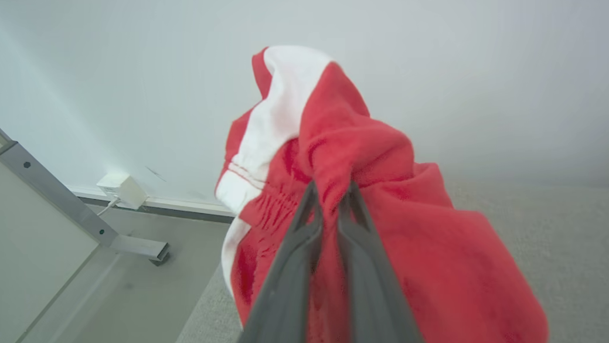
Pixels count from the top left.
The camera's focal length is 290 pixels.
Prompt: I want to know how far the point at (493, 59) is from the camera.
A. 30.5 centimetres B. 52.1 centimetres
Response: A

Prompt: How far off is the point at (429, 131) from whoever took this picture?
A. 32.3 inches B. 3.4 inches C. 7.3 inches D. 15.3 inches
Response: D

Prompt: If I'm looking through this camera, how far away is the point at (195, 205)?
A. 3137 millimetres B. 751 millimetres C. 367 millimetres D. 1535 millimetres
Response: B

